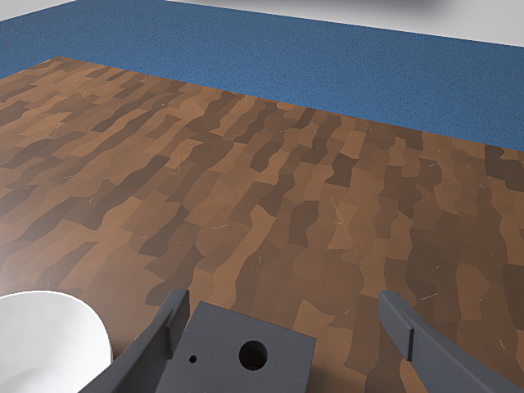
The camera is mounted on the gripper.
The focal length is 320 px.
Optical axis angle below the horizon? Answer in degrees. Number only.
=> 43
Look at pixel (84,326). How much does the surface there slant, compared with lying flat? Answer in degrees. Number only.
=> 55
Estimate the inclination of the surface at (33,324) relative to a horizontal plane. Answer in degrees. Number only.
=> 47
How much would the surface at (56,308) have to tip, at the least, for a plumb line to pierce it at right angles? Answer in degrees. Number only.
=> 66
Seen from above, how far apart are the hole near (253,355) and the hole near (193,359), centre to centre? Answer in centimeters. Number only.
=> 3
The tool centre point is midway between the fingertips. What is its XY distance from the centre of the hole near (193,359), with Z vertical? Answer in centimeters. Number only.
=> 5
